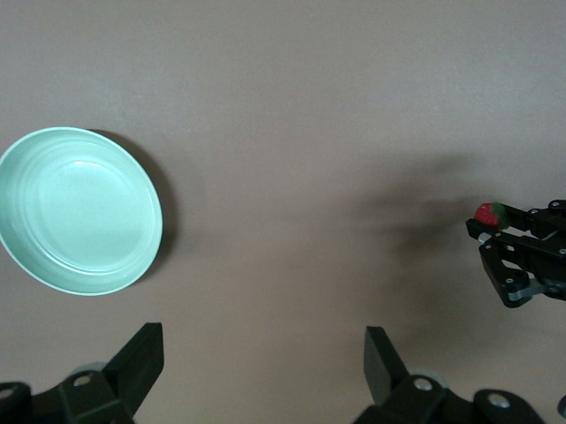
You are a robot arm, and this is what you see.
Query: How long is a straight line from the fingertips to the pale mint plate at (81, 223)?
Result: 13.6 in
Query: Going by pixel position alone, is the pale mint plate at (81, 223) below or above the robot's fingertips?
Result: above
